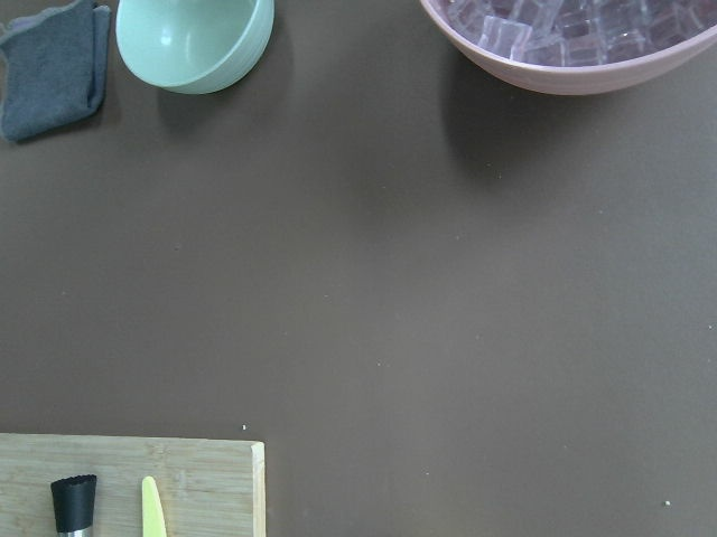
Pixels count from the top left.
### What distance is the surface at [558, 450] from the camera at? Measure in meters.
0.318 meters

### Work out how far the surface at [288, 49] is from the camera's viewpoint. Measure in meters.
0.423 meters

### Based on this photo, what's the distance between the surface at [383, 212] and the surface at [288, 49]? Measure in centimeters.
16.3 centimeters

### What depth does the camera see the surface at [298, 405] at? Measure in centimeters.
38.1 centimeters

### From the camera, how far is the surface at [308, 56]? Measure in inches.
16.3 inches

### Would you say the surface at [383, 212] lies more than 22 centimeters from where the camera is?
yep

